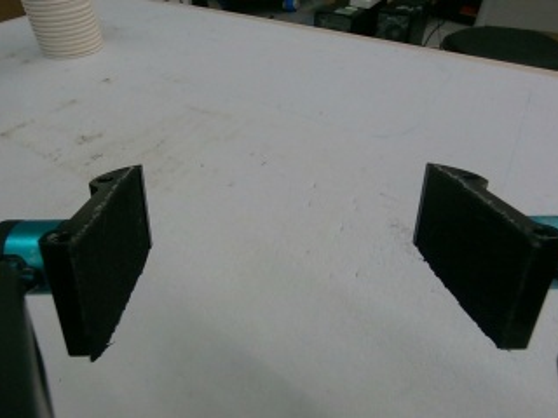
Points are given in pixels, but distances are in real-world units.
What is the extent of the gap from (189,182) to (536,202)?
0.222m

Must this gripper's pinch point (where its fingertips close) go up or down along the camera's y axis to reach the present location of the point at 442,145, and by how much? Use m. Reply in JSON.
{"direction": "up", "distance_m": 0.054}

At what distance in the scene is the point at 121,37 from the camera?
0.475m

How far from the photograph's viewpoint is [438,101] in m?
0.345

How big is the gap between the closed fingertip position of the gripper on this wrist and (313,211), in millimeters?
125

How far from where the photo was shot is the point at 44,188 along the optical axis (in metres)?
0.248

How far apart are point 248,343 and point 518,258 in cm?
12.3

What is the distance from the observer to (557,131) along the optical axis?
1.017 feet

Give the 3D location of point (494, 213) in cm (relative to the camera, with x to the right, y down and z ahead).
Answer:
(4.6, 0.1, 8.4)

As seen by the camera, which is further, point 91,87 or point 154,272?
point 91,87

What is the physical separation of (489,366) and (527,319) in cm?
10.5

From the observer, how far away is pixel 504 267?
0.081 metres

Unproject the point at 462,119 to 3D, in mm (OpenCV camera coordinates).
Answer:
(151, -74, 322)

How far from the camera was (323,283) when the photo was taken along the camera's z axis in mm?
196

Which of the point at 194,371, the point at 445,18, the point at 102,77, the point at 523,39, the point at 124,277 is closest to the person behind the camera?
the point at 124,277

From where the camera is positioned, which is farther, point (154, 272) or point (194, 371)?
point (154, 272)

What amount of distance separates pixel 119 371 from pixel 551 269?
15.8 cm

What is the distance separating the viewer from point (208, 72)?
392 millimetres

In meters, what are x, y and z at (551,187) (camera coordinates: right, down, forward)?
(0.177, -0.014, 0.259)

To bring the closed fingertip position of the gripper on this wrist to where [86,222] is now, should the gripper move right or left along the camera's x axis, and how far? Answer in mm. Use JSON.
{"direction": "left", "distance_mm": 40}

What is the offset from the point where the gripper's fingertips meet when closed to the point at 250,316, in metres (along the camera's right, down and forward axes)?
(-0.015, 0.045, 0.068)

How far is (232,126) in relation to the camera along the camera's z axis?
31.0cm

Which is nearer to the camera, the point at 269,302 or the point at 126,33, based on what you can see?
the point at 269,302

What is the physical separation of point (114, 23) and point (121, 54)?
0.427ft

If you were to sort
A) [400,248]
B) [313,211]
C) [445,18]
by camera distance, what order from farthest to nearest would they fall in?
[445,18]
[313,211]
[400,248]

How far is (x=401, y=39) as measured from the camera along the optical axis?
1.616 metres

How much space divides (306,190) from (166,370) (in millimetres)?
139
